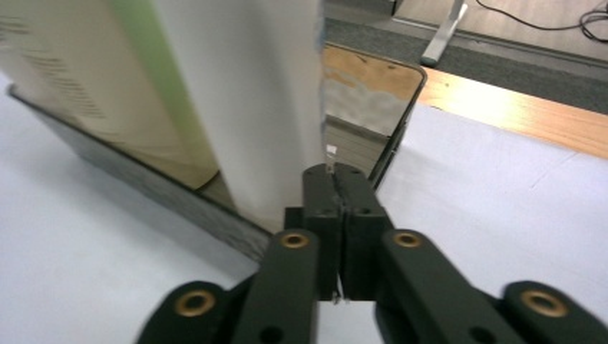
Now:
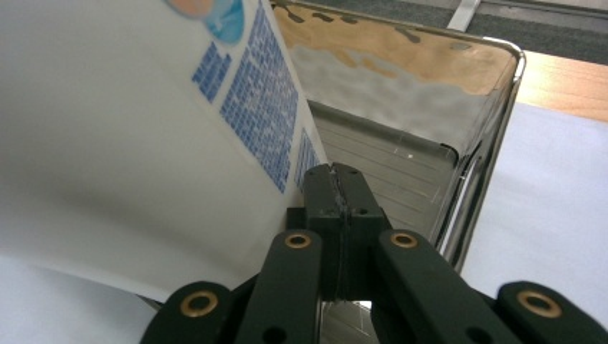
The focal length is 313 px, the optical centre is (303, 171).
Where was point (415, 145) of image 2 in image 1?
[369, 136]
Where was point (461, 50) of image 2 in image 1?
[393, 70]
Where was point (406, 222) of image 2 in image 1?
hidden
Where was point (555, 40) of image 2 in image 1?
[515, 73]
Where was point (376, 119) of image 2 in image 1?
[343, 117]
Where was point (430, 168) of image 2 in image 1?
[378, 151]
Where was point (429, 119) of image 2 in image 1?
[378, 117]
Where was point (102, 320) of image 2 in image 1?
[141, 245]
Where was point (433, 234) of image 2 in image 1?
[376, 192]
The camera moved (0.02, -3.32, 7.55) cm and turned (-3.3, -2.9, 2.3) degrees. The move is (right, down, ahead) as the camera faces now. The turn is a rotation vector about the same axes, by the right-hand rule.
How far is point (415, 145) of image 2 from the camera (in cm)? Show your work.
In image 1: (369, 136)
Lens distortion: small
Corrected for the turn = (369, 136) rotated by (3.3, 2.9, -2.3) degrees = (385, 114)
Shift in y = 114 - 145 = -31 px
Pixels from centre = 114 - 171 = -57 px
Depth = (focal length * move down - pixels from centre * move ahead) / shift = (313 * (-3.32) - (-57) * 7.55) / (-31) = (-1039.16 - (-430.35)) / (-31) = -608.81 / (-31) = 19.6 cm
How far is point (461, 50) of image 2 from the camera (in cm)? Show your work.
In image 1: (393, 70)
Lens distortion: small
Corrected for the turn = (393, 70) rotated by (3.3, 2.9, -2.3) degrees = (408, 44)
Shift in x = 408 - 461 = -53 px
Pixels from centre = 408 - 303 = 105 px
Depth = (focal length * move right - pixels from centre * move ahead) / shift = (313 * 0.02 - 105 * 7.55) / (-53) = (6.26 - 792.75) / (-53) = -786.49 / (-53) = 14.8 cm
